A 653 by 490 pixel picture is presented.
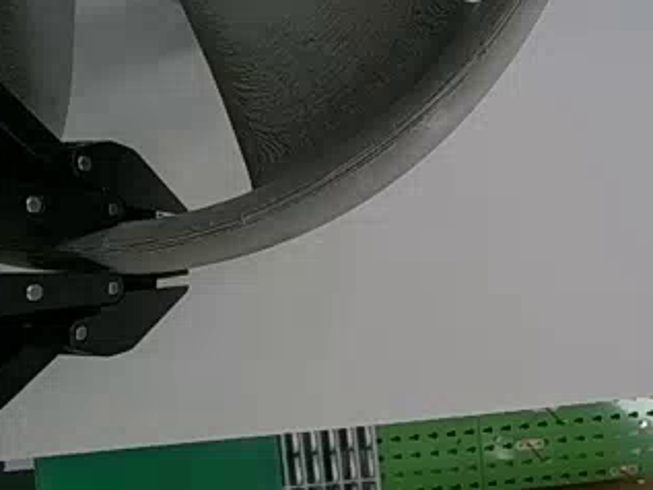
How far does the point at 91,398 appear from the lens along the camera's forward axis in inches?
12.46

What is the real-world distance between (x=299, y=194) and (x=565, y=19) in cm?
28.4

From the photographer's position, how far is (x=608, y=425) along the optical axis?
44.44 inches

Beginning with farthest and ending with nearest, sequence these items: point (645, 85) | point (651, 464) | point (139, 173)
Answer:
point (651, 464)
point (645, 85)
point (139, 173)

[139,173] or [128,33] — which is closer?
[139,173]

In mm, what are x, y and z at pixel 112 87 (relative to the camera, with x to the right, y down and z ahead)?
(-142, -105, 310)

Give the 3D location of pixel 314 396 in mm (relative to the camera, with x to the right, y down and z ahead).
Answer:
(-8, 104, 305)

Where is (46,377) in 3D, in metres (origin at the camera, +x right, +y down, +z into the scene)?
(-0.190, 0.091, 0.318)

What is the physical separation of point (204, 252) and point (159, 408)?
241mm

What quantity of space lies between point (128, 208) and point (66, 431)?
261mm

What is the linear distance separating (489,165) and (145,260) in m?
0.240

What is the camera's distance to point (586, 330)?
0.289 metres

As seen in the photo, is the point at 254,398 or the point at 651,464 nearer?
the point at 254,398

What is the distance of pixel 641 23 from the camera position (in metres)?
0.283

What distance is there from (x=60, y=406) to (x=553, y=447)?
4.034ft

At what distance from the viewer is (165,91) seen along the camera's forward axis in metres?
0.307

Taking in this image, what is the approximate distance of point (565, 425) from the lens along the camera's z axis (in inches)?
44.86

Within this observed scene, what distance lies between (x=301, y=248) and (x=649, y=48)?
0.274 m

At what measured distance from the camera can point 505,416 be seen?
1150 millimetres

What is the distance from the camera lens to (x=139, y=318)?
13.1cm

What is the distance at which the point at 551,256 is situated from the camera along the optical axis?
0.289 meters

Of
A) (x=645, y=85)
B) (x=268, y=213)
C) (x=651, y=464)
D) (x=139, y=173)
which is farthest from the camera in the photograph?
(x=651, y=464)

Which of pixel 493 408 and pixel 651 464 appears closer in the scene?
pixel 493 408
